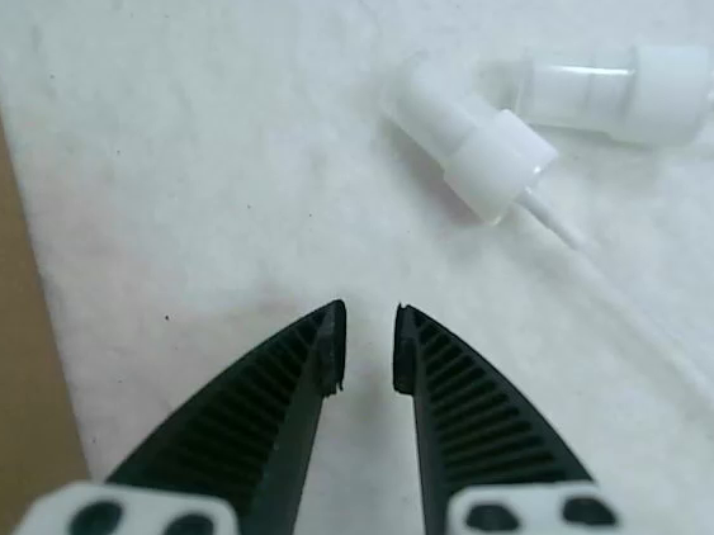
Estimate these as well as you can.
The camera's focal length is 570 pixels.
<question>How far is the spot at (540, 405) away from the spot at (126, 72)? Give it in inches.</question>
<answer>Around 6 in</answer>
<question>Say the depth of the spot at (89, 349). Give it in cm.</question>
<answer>Around 16 cm</answer>
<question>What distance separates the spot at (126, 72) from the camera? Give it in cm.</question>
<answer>Around 17 cm</answer>
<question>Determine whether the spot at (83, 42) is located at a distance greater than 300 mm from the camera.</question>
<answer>No</answer>
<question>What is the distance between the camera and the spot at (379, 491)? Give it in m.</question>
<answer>Around 0.14 m</answer>
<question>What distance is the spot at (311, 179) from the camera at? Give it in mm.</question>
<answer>Around 157 mm</answer>
